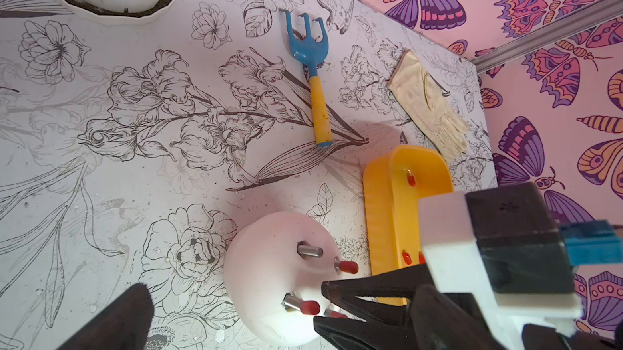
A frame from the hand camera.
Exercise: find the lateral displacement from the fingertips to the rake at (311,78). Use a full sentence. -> Compared with the fingertips, the rake at (311,78) sits off to the side by 4.3 cm to the right.
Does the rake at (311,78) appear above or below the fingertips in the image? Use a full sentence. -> In the image, the rake at (311,78) is above the fingertips.
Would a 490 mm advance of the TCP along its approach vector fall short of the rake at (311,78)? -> no
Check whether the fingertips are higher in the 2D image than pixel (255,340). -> Yes.
